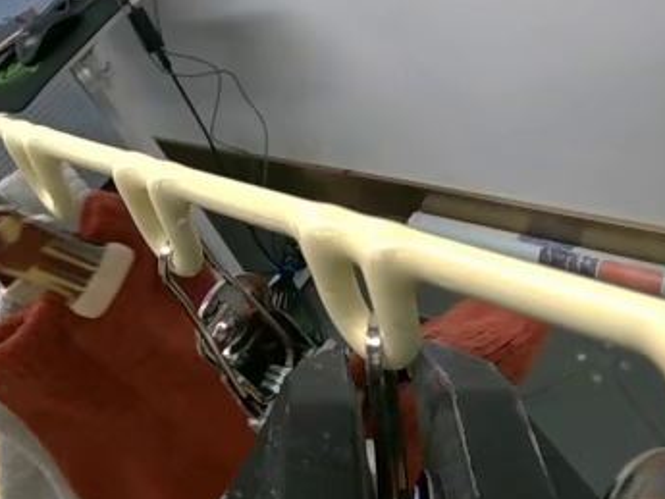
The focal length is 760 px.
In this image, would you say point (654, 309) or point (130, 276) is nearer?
point (654, 309)

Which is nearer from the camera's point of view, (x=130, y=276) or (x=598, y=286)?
(x=598, y=286)

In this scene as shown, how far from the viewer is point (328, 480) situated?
0.066 meters

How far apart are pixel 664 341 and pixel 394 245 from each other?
3.0 centimetres

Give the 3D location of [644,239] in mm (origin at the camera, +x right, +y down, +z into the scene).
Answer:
(491, -14, 1193)

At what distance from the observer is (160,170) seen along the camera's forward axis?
111 millimetres

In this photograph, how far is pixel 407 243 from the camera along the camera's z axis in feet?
0.276

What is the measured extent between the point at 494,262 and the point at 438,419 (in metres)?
0.018

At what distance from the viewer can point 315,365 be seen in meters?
0.086

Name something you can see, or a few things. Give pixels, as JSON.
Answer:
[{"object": "metal clip", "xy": [388, 411]}]

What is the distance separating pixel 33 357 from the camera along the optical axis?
18.9 centimetres

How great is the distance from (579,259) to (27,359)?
1144mm

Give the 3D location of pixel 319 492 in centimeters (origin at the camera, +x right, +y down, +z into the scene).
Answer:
(-0.1, 2.1, 6.5)

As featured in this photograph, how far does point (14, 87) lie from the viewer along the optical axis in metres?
1.019

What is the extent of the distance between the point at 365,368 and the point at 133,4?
1.065m

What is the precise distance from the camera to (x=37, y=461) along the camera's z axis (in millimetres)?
232

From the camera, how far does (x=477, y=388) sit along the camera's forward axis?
8.0 cm
